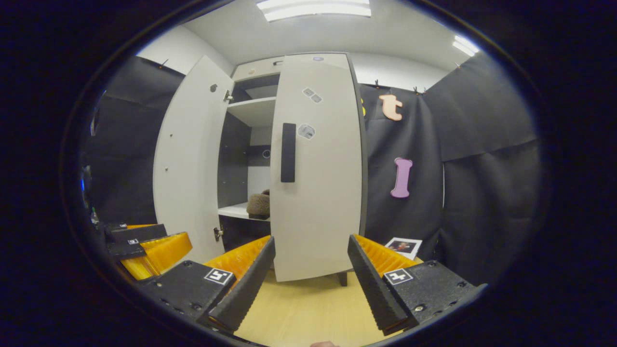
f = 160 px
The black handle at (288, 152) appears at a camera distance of 356 mm.
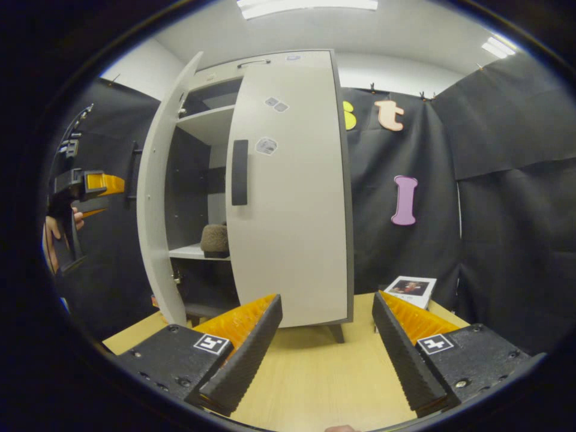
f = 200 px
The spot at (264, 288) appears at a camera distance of 378 mm.
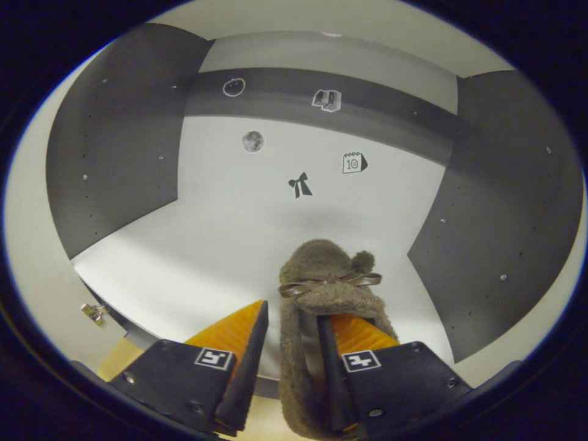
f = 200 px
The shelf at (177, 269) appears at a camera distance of 202 mm.
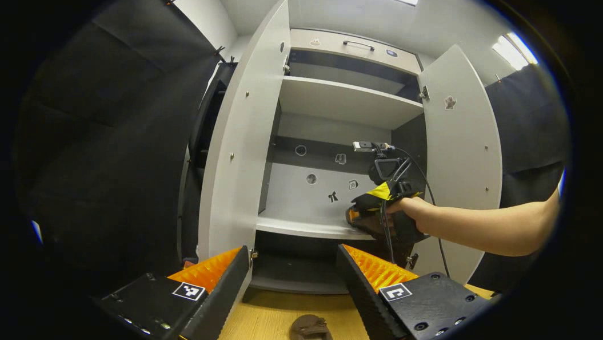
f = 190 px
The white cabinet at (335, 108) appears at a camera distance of 647 mm.
